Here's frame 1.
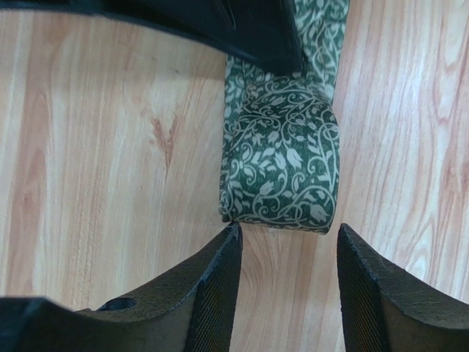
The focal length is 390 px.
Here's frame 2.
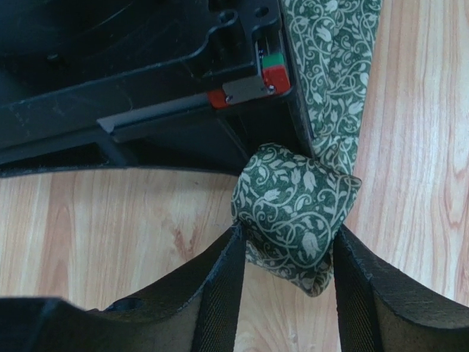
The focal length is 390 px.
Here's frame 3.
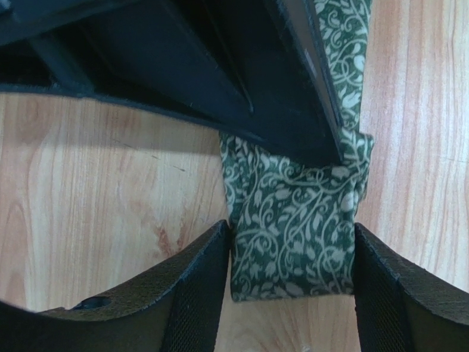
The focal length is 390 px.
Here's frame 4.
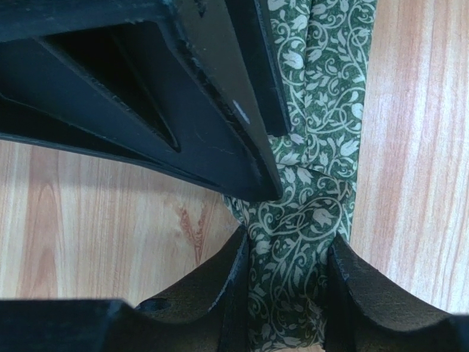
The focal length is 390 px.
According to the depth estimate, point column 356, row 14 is 14.5 centimetres from the camera.
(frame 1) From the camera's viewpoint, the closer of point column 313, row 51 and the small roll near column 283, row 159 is the small roll near column 283, row 159.
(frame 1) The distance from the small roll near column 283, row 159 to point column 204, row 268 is 4.6 centimetres.
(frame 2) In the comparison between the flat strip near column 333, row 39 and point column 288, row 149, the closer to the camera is point column 288, row 149.
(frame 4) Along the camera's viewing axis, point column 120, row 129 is 10.3 centimetres out.
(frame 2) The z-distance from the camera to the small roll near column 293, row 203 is 13.2 centimetres.
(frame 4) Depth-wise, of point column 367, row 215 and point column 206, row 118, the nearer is point column 206, row 118.
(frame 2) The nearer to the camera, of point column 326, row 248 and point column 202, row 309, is point column 202, row 309.
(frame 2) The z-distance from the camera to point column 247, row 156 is 14.6 centimetres.
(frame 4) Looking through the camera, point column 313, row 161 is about 14.6 centimetres away.
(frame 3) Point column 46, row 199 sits 16.3 centimetres from the camera.
